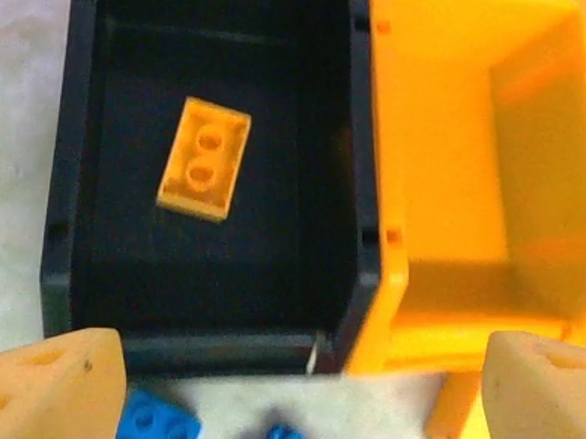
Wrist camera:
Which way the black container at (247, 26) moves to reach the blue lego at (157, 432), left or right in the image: left.
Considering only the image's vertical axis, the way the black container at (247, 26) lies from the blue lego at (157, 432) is up.
